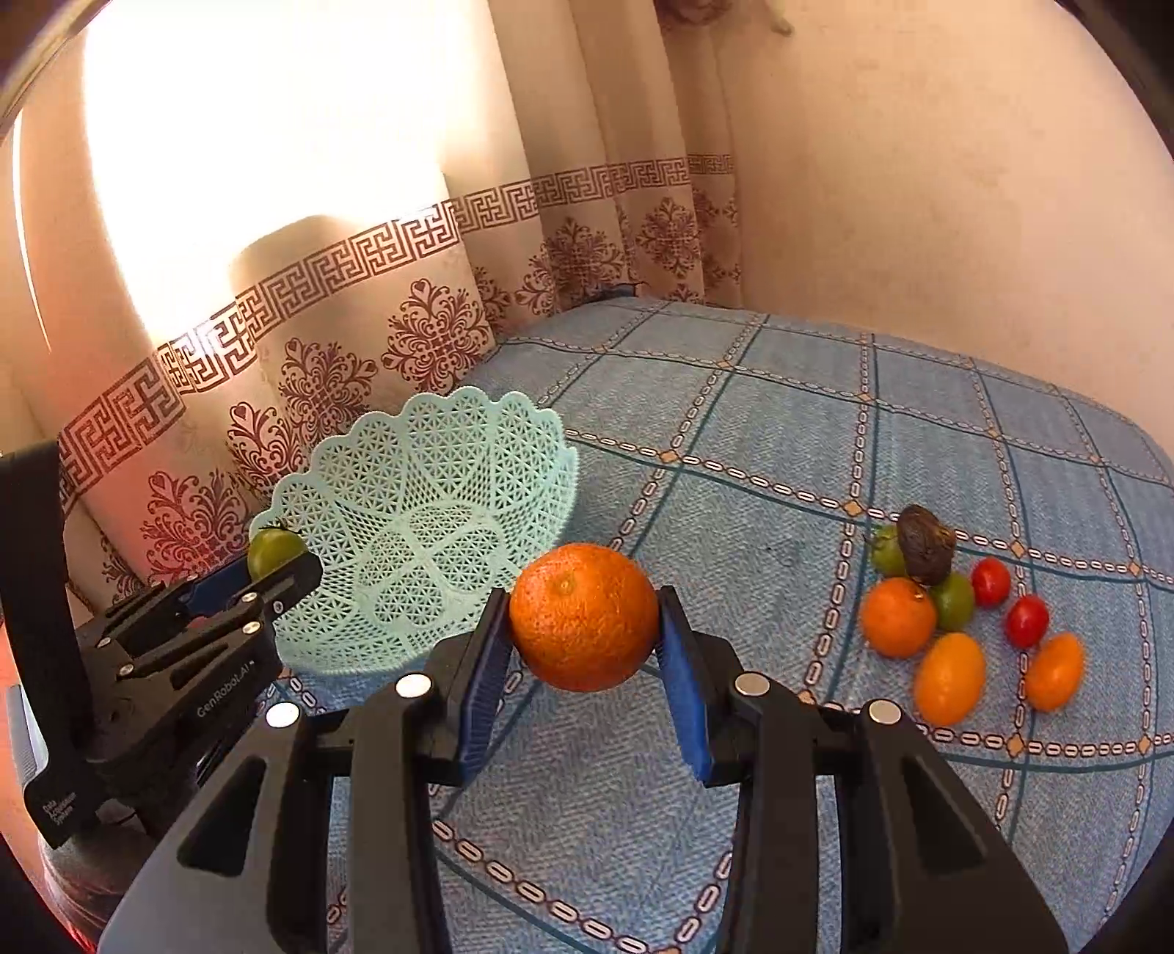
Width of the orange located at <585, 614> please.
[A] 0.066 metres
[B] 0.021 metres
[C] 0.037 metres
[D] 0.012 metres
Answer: C
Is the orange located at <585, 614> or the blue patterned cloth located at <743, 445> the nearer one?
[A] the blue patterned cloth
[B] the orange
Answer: B
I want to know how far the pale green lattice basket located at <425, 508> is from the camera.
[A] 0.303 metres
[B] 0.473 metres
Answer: A
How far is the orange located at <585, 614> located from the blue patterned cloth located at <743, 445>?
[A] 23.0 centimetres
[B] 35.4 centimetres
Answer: A
